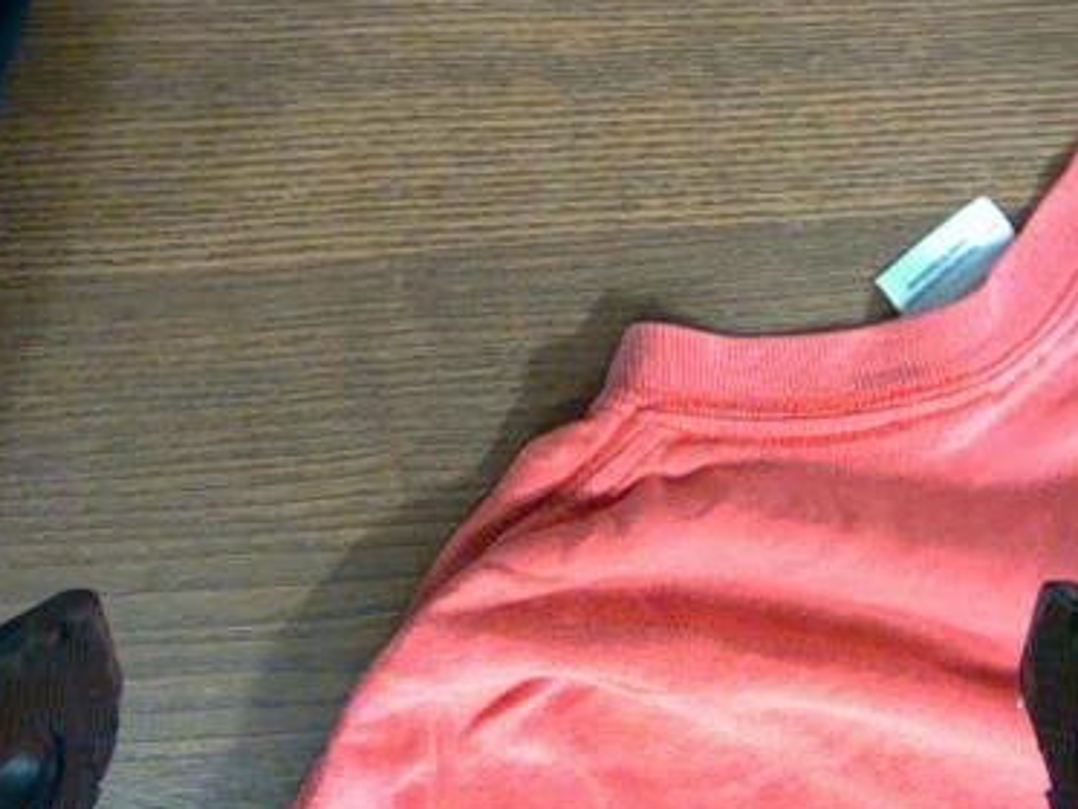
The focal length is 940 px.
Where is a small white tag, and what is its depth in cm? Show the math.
Pixel: (937, 273)
Endpoints: (894, 306), (1004, 220)
Apparent size = sqrt((1004 - 894)**2 + (306 - 220)**2) = 140 px
True size ~ 3.3 cm
Distance = focal length * true size / apparent size = 940 * 3.3 / 140 = 22.2 cm
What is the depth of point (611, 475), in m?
0.21
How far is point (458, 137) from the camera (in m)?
0.21
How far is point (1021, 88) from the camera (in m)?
0.22
